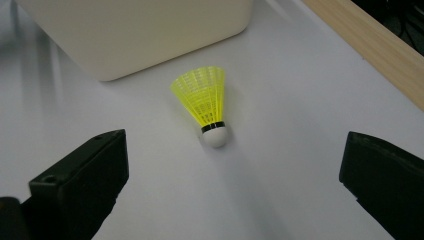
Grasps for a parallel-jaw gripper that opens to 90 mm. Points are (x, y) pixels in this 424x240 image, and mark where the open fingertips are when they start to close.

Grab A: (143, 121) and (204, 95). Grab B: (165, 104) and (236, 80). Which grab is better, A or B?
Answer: B

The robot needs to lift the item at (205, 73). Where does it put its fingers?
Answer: [[175, 109], [233, 80]]

